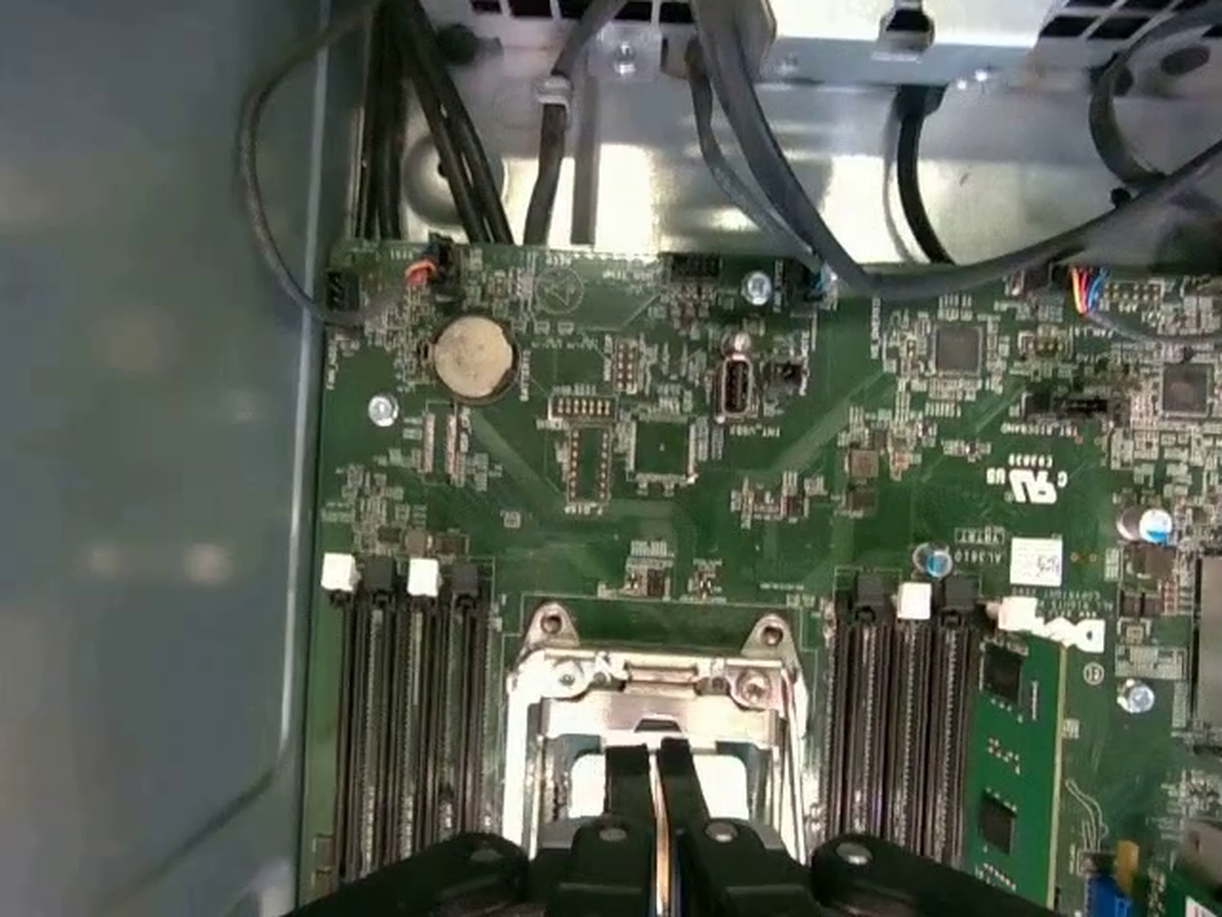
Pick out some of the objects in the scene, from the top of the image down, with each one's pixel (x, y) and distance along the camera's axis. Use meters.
1. black cable: [730, 73]; 0.129 m
2. black cable: [432, 77]; 0.202 m
3. black cable: [913, 104]; 0.201 m
4. black cable: [392, 113]; 0.210 m
5. black cable: [554, 128]; 0.209 m
6. black cable: [1110, 142]; 0.180 m
7. black cable: [734, 188]; 0.140 m
8. black cable: [365, 199]; 0.208 m
9. black cable: [1138, 335]; 0.190 m
10. green motherboard: [984, 524]; 0.192 m
11. black memory slot: [470, 618]; 0.190 m
12. black memory slot: [356, 648]; 0.190 m
13. black memory slot: [869, 650]; 0.188 m
14. black memory slot: [396, 669]; 0.191 m
15. black memory slot: [909, 688]; 0.187 m
16. black memory slot: [432, 707]; 0.191 m
17. black memory slot: [839, 719]; 0.189 m
18. black memory slot: [942, 841]; 0.187 m

